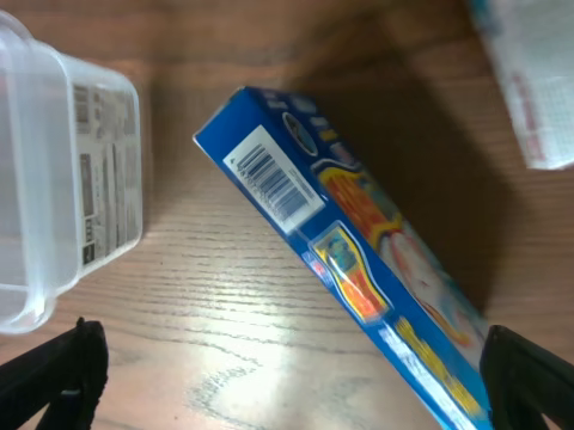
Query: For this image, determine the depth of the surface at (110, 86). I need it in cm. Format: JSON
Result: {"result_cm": 20.7}
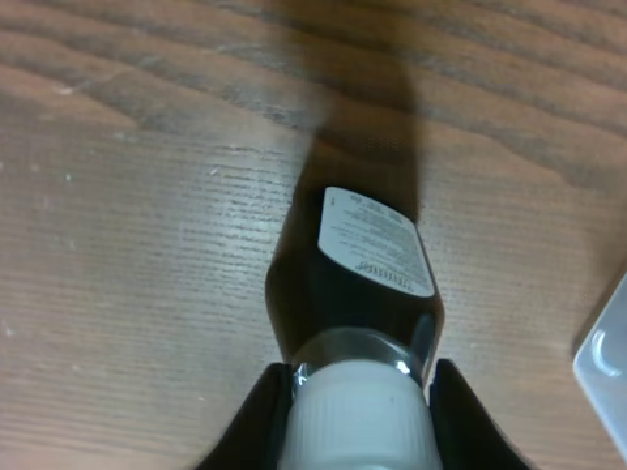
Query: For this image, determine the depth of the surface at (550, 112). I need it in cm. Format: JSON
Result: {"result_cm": 14.5}
